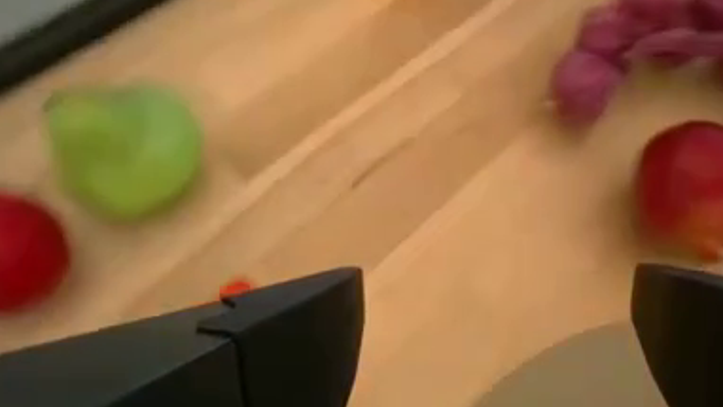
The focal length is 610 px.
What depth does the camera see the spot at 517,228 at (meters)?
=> 0.386 meters
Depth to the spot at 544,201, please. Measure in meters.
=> 0.394 meters
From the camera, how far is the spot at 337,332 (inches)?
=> 3.7 inches
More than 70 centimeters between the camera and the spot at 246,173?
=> no
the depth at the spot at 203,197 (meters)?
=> 0.386 meters
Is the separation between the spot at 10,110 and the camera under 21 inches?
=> yes
